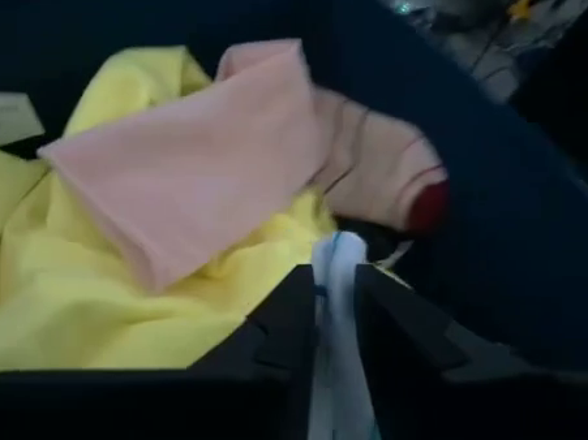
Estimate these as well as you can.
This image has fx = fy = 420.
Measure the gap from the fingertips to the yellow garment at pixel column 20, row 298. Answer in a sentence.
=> Measured from the fingertips, the yellow garment at pixel column 20, row 298 is 0.138 metres away.
